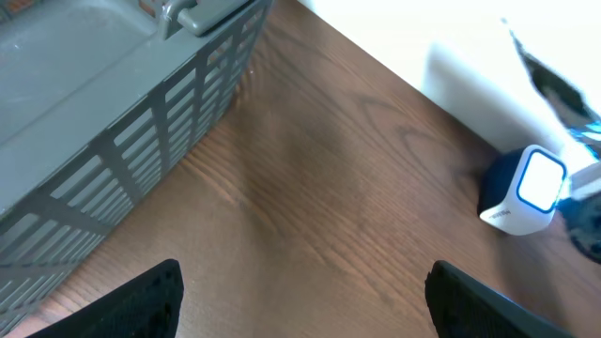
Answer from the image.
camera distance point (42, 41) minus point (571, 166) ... -17.5 centimetres
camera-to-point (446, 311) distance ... 8.4 centimetres
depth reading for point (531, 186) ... 45.3 centimetres
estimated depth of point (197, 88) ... 20.3 centimetres
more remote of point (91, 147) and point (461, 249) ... point (461, 249)
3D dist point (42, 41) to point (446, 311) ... 46.0 centimetres
